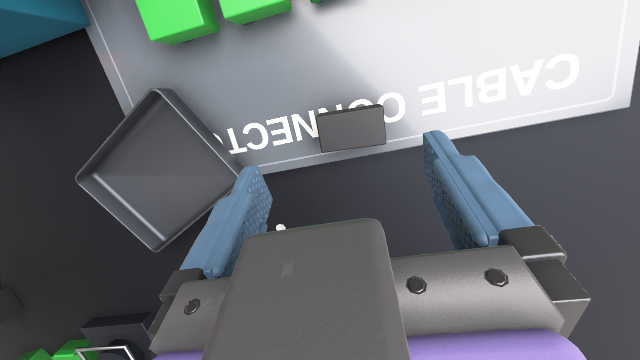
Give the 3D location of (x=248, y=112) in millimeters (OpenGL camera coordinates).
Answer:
(-84, 79, -309)

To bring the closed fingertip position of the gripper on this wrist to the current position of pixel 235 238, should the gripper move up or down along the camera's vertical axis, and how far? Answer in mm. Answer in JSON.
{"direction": "down", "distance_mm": 32}

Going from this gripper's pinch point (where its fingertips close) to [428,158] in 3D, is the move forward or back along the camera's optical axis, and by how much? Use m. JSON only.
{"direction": "back", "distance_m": 0.022}

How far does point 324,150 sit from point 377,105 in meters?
0.072

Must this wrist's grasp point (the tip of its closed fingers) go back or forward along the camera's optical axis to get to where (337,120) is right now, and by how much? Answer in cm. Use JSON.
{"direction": "forward", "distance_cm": 11.4}

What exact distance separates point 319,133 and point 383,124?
2.62 inches

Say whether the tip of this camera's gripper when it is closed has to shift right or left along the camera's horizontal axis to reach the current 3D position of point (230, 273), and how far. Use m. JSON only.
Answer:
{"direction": "left", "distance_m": 0.049}

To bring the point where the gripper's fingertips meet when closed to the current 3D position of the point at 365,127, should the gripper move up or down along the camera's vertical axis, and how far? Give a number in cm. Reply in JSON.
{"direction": "up", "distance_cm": 4.8}

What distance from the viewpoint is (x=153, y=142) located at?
333 millimetres

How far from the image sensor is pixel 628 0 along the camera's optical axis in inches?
9.32

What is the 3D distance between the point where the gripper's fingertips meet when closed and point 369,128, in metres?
0.129

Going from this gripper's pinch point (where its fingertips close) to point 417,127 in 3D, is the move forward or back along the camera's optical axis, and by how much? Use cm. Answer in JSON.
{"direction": "forward", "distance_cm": 13.7}

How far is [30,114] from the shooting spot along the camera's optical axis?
35.6cm

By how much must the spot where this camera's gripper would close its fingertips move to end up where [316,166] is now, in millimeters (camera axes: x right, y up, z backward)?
(-17, 11, -181)

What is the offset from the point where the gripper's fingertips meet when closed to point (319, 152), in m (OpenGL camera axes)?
(-0.013, 0.027, -0.159)

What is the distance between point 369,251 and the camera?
0.158ft

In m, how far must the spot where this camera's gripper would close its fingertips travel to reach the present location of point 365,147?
0.160

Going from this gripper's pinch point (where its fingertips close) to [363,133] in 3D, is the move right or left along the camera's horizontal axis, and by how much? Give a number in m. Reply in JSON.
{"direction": "right", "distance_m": 0.033}

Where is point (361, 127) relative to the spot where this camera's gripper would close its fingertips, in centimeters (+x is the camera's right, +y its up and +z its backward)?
(3.1, 4.8, -11.4)

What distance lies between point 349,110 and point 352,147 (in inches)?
1.51
